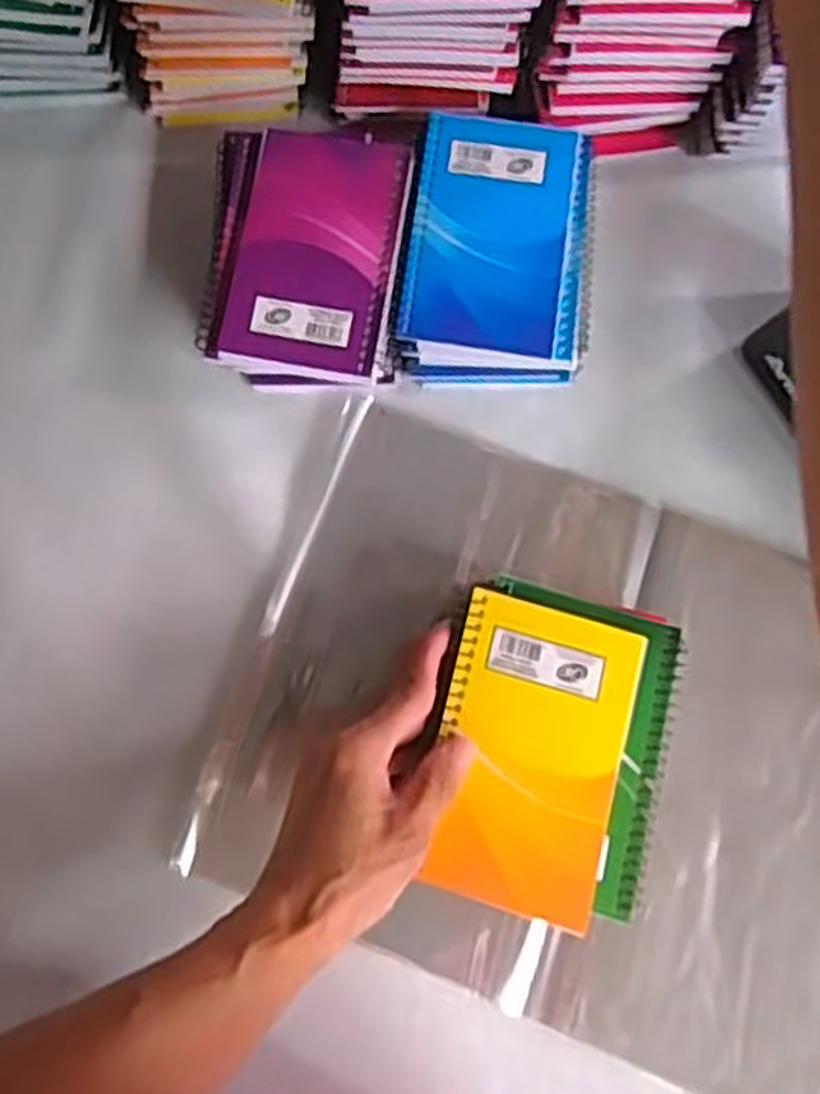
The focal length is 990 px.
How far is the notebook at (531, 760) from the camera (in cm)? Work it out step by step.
Endpoints: (557, 610), (497, 910)
True span ≈ 13.8 cm
Span in pixels = √((557 - 497)² + (910 - 610)²) = 306 px
Depth = focal length · true span / span in pixels = 990 · 13.8 / 306 = 44.6 cm
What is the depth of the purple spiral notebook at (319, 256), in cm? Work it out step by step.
Endpoints: (321, 131), (293, 377)
True span ≈ 13.0 cm
Span in pixels = √((321 - 293)² + (377 - 131)²) = 248 px
Depth = focal length · true span / span in pixels = 990 · 13.0 / 248 = 51.9 cm
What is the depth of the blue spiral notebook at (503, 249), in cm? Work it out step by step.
Endpoints: (492, 118), (492, 386)
True span ≈ 14.2 cm
Span in pixels = 386 - 118 = 268 px
Depth = focal length · true span / span in pixels = 990 · 14.2 / 268 = 52.5 cm
